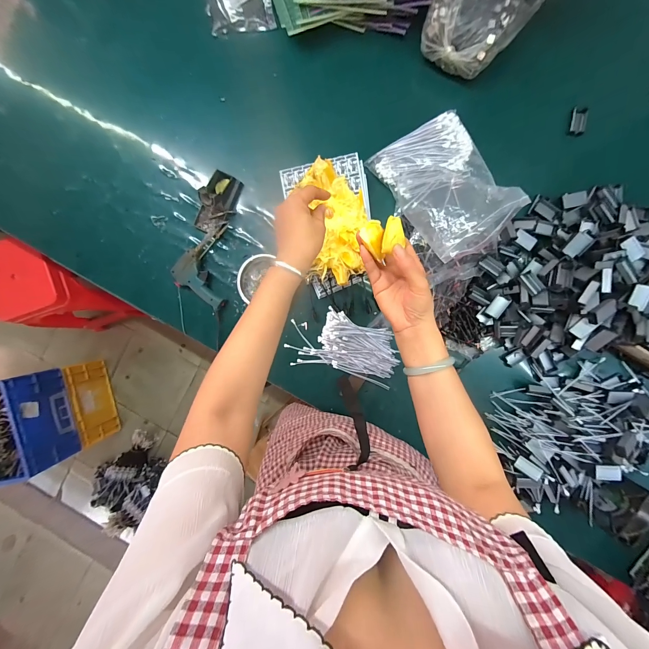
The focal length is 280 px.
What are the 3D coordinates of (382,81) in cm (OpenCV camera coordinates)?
(14.5, -60.4, 70.3)

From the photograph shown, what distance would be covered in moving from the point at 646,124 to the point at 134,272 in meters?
1.279

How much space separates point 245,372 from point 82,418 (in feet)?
4.754

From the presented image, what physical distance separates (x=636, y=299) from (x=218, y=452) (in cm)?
78.5

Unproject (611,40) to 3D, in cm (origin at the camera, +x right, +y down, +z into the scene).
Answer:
(62.6, -61.9, 61.6)

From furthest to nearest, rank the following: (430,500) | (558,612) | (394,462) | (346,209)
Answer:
(346,209) → (394,462) → (430,500) → (558,612)

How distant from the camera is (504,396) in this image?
2.253 ft

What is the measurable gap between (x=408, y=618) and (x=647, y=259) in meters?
0.818

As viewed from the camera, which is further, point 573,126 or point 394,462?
point 573,126

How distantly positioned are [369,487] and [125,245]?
0.809 m

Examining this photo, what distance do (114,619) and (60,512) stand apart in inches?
80.32

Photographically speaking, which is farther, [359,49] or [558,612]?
[359,49]

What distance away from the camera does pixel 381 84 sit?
70.7 centimetres

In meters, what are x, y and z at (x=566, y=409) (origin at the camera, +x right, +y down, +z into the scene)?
(0.530, 0.186, 0.618)

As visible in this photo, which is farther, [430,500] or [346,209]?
[346,209]

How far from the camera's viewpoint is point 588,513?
2.069ft

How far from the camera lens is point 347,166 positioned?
61.8cm

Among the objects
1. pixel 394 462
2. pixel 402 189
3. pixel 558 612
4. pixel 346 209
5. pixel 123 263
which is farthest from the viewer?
pixel 123 263

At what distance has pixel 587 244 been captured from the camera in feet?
1.947

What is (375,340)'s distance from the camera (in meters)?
0.664

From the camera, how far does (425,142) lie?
618mm

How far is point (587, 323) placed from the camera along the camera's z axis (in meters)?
0.574

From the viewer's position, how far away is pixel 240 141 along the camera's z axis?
701 mm
